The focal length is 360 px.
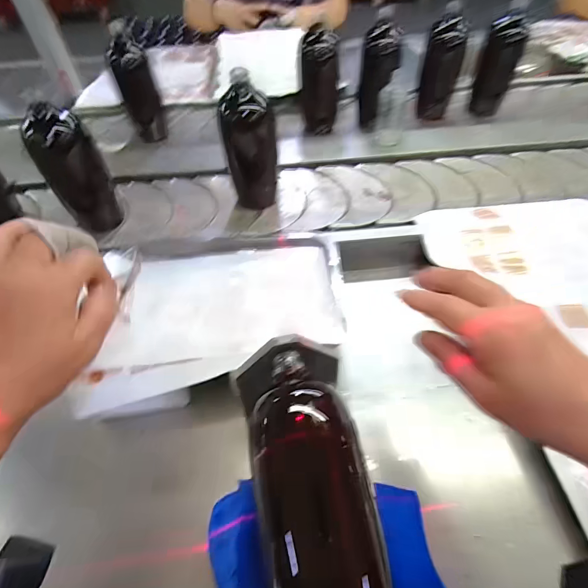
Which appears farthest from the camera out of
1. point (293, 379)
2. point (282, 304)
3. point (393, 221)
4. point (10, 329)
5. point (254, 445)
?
point (393, 221)

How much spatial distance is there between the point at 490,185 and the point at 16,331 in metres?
0.704

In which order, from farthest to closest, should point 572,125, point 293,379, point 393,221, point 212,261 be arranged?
1. point 572,125
2. point 393,221
3. point 212,261
4. point 293,379

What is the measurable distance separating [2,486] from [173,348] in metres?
0.208

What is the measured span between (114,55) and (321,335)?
65.2cm

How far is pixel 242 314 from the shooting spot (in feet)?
1.423

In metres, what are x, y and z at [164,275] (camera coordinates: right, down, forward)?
(-0.163, -0.024, 0.462)

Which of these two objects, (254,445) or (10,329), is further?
(254,445)

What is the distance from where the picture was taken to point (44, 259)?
0.246 meters

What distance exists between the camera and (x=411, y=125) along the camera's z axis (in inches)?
30.85

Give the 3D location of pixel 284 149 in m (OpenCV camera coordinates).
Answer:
(-0.019, -0.294, 0.742)

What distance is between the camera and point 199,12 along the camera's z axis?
3.551 ft

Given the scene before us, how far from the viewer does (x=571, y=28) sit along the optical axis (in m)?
1.233

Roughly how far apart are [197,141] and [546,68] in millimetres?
1106

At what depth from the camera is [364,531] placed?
0.245 m

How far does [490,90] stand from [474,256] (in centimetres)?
47.4

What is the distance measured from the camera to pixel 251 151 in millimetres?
549

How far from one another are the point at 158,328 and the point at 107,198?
288 millimetres

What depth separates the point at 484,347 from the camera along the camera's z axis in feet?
0.680

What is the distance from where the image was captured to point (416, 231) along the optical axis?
0.550 meters

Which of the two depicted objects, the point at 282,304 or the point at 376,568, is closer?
the point at 376,568

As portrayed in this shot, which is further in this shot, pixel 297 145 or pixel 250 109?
pixel 297 145

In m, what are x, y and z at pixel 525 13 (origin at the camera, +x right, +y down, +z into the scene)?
(0.439, -0.531, 0.682)
